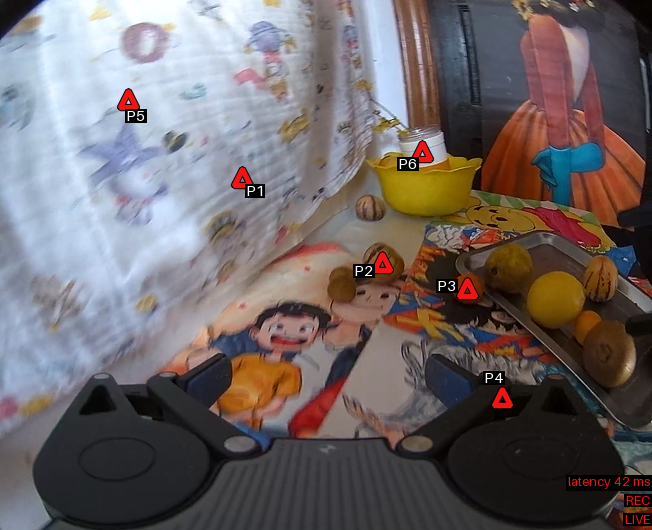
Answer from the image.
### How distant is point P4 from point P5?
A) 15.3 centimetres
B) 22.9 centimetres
B)

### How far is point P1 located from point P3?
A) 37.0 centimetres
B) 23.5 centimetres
B)

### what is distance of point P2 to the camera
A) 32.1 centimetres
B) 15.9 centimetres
A)

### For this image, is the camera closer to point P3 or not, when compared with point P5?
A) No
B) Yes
A)

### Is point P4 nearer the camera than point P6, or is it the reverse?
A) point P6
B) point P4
B)

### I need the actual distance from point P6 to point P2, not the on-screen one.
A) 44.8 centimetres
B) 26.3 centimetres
B)

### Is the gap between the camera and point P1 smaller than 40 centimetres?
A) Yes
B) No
A)

